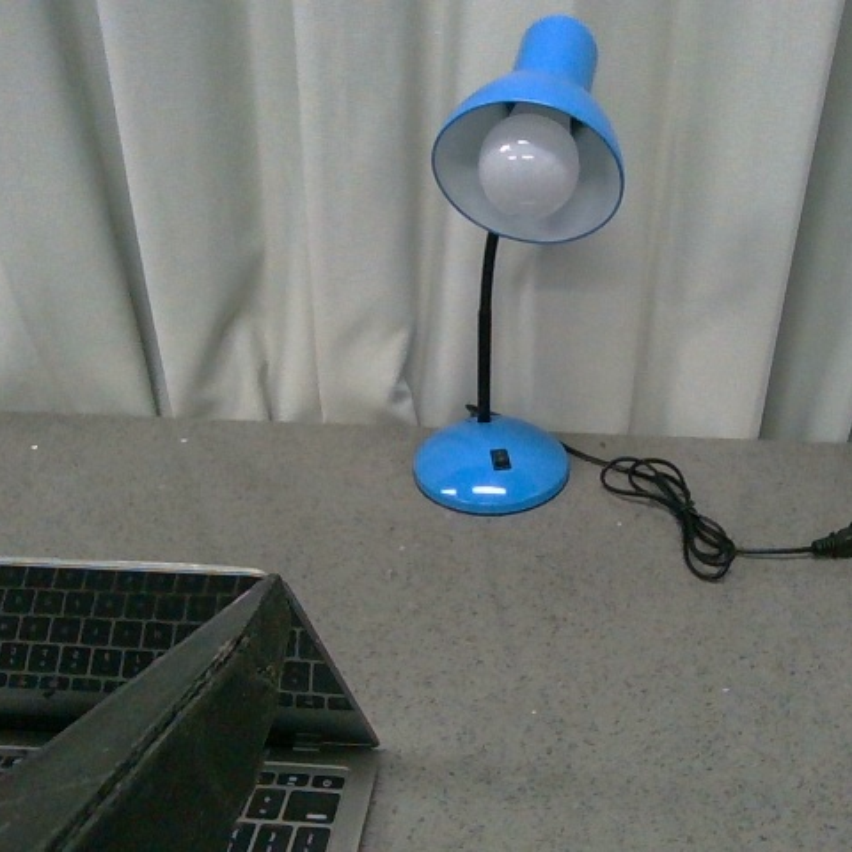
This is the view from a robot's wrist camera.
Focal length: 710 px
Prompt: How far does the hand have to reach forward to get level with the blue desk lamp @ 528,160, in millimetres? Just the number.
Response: 352

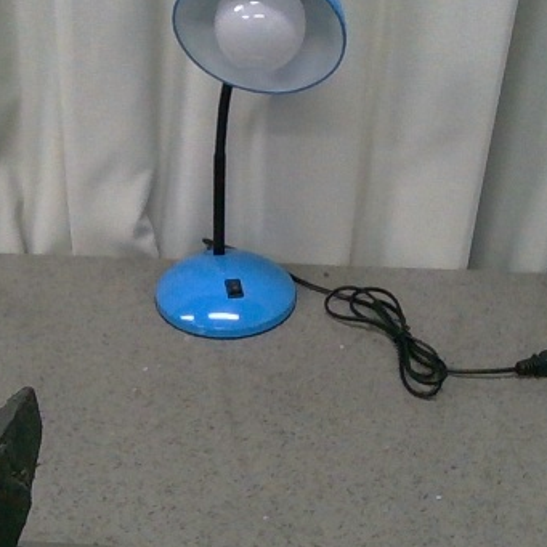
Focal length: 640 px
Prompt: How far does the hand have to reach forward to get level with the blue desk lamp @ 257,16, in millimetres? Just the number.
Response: 350

